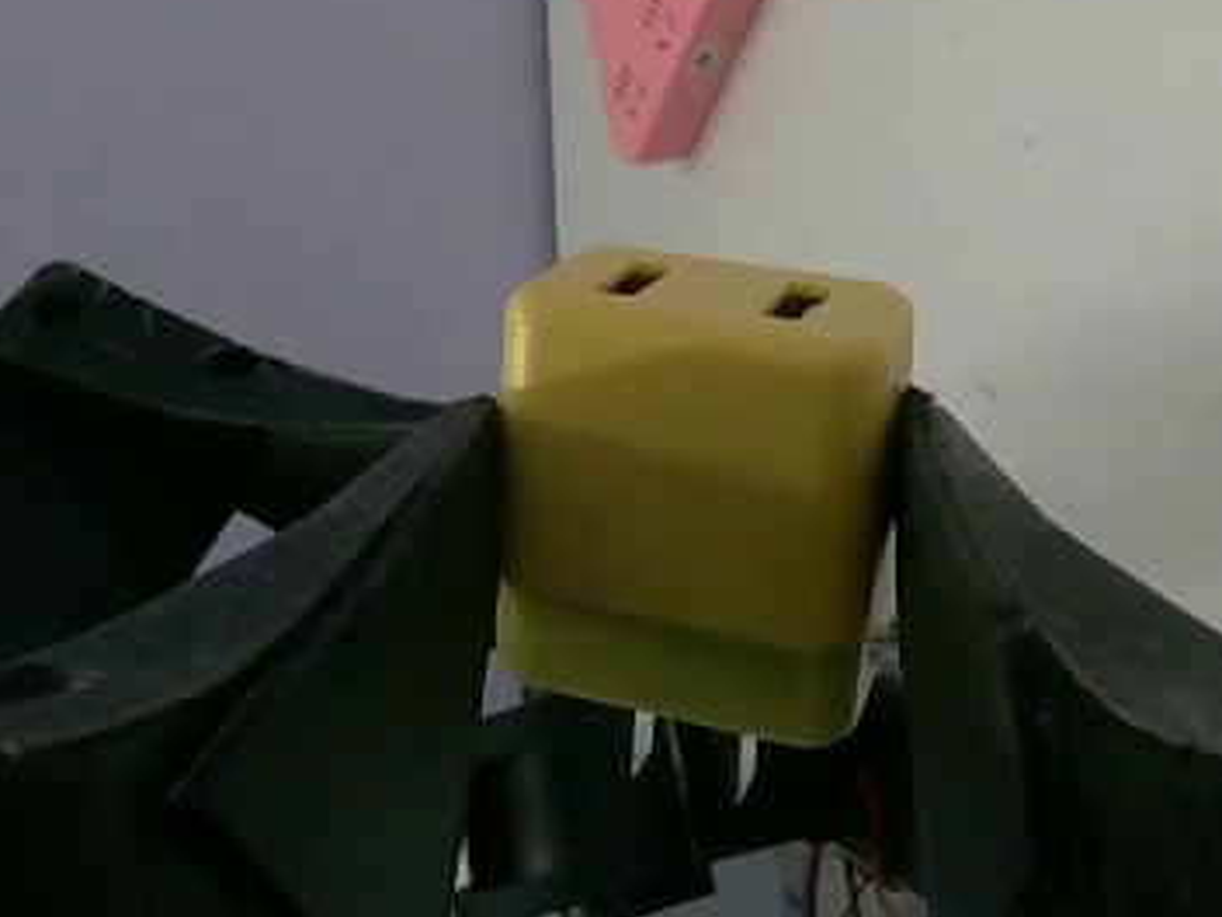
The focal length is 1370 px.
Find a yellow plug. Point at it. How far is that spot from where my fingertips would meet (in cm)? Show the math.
Where the fingertips would meet: pixel (697, 443), depth: about 14.9 cm
Yellow plug: pixel (699, 404), depth: about 13.5 cm
Forward = object depth - fingertip depth = 13.5 - 14.9 = -1.4 cm
Right of the fingertips: about 0.1 cm
Down from the fingertips: about -0.6 cm
Total distance = sqrt(forward^2 + right^2 + down^2) = sqrt((-1.4)^2 + 0.1^2 + (-0.6)^2) = 1.5 cm
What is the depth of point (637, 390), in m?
0.136
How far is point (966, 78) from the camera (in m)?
0.461
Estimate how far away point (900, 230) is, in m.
0.497
